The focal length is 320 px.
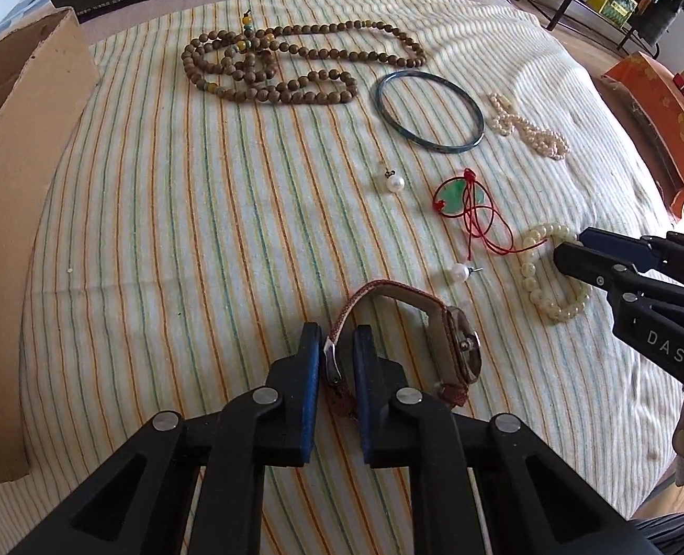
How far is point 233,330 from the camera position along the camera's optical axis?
118 mm

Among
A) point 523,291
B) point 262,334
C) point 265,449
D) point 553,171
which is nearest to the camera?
point 265,449

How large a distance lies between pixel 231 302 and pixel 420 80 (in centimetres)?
17.7

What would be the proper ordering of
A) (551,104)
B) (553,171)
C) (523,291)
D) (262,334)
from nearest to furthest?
(262,334) < (523,291) < (553,171) < (551,104)

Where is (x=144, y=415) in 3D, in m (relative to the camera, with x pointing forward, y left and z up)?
(0.101, 0.077, -0.056)

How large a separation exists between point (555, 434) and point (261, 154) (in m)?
0.204

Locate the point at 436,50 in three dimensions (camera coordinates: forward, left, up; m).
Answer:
(0.189, -0.073, 0.168)

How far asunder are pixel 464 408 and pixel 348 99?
164mm

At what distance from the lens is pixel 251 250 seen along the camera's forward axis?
5.04 inches

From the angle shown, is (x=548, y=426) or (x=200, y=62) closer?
(x=548, y=426)

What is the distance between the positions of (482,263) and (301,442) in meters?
0.119

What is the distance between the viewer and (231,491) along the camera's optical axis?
4.9 cm

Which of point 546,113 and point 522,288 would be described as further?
point 546,113

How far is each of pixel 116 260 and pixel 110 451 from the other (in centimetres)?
8.3

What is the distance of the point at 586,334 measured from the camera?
5.67 inches

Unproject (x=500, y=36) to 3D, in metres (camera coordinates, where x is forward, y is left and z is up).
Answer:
(0.222, -0.160, 0.233)

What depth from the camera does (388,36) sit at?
18.7 centimetres

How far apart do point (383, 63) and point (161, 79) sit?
0.143 meters

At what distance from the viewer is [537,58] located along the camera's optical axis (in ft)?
0.718

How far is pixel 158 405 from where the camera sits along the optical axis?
0.340 ft

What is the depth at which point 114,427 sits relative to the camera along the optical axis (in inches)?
3.81

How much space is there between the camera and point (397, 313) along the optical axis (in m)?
0.132

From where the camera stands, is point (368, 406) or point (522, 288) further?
point (522, 288)
